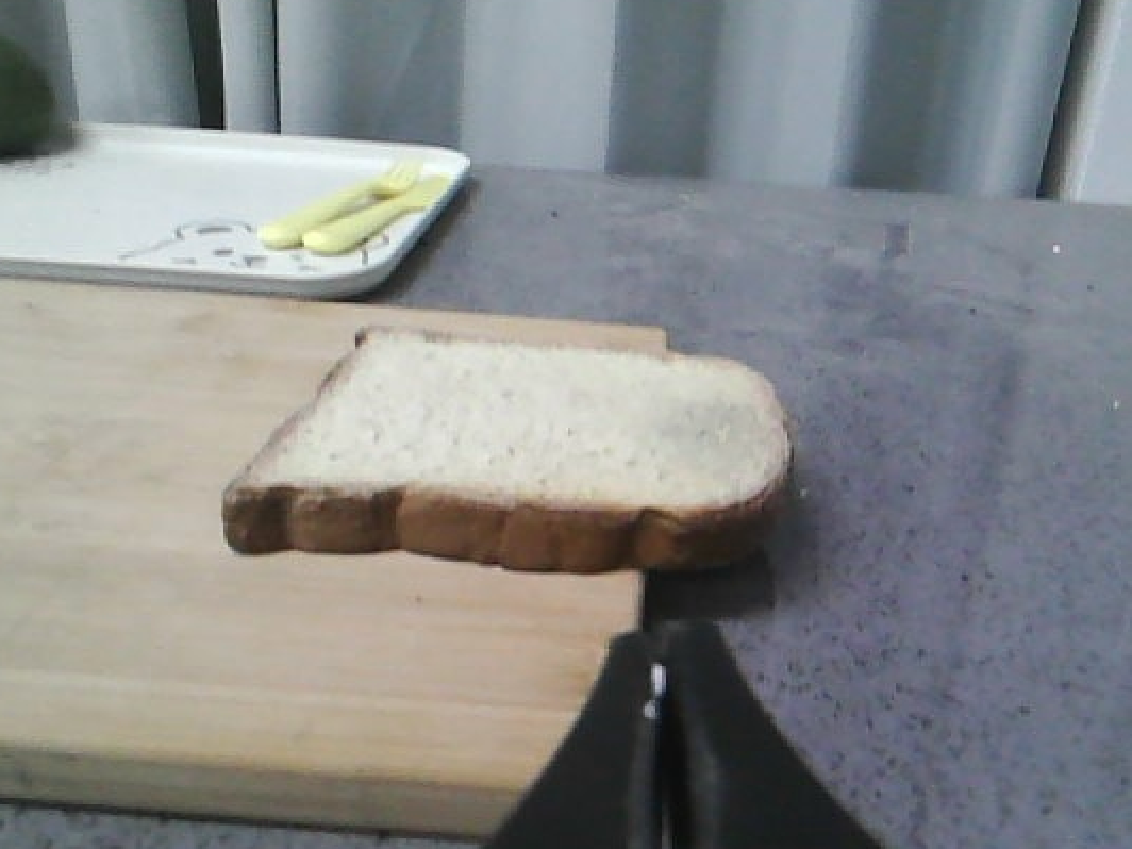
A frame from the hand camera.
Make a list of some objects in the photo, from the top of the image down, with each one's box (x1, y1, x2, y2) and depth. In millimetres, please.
1. yellow plastic utensil: [257, 160, 421, 249]; 521 mm
2. yellow plastic utensil: [302, 177, 451, 255]; 525 mm
3. bread slice: [223, 330, 792, 572]; 277 mm

